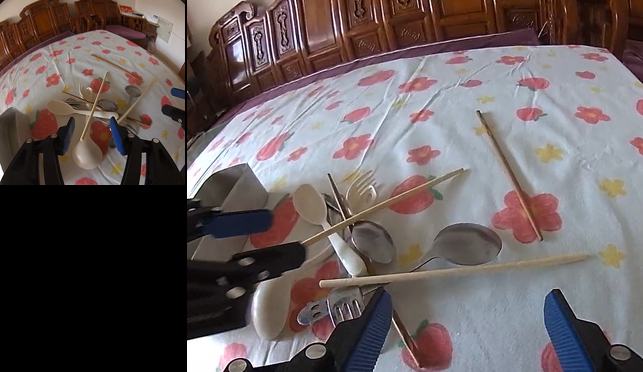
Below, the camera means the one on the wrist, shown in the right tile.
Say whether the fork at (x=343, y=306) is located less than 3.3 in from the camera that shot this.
No.

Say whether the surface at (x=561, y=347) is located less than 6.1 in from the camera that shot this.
Yes.

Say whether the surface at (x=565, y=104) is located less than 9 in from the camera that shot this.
No.

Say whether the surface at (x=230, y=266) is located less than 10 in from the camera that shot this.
Yes.

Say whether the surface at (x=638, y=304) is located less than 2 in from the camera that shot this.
No.

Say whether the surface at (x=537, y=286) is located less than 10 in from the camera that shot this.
Yes.

